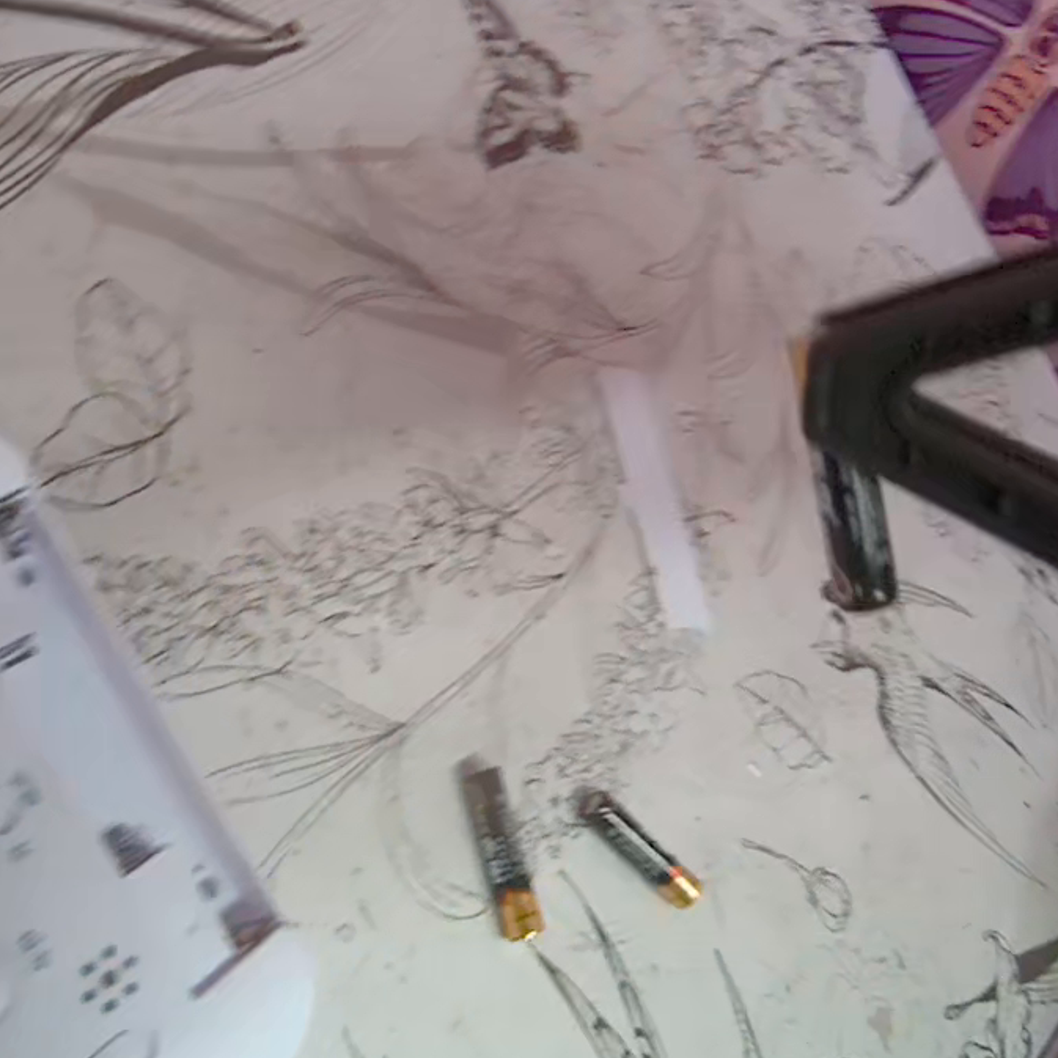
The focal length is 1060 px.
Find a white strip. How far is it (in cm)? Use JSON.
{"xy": [626, 390], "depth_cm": 40.0}
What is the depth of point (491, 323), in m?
0.371
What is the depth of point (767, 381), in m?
0.461
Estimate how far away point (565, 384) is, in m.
0.382
